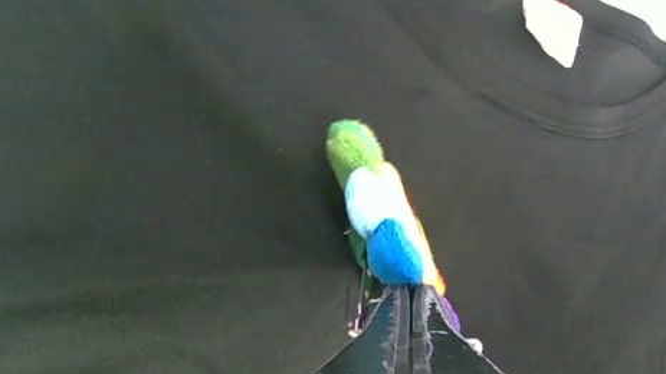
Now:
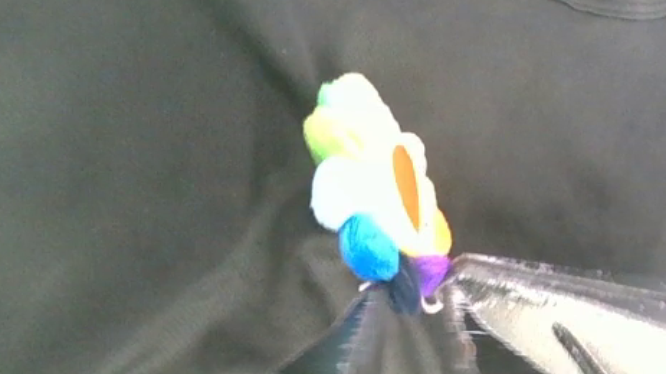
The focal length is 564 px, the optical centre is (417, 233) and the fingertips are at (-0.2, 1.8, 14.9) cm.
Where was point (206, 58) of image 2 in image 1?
[202, 155]
